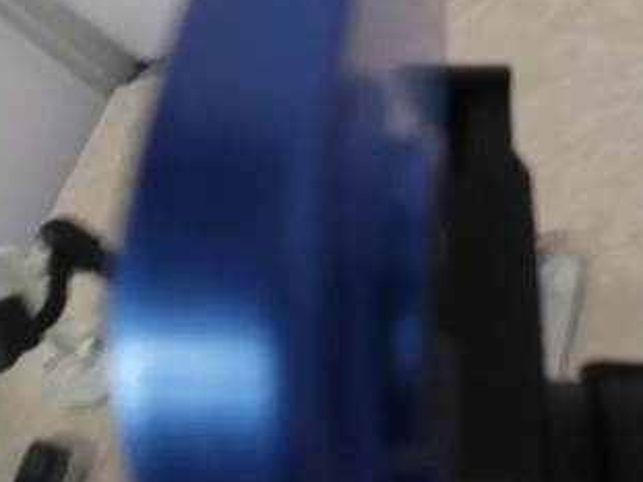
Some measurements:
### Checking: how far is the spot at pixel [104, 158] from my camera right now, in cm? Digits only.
93.9

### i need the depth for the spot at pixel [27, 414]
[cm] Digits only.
78.2

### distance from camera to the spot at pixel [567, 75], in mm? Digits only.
556

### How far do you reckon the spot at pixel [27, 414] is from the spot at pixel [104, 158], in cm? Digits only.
25.9

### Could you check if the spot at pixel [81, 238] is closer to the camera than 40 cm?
No

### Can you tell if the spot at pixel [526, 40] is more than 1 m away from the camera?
No

